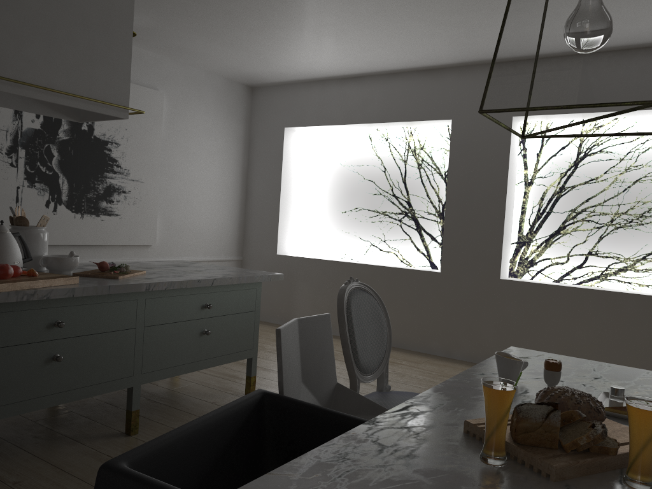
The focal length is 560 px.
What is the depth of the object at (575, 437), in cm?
116.7
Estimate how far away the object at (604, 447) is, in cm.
117.5
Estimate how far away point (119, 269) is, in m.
2.673
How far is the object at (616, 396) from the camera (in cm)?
154.5
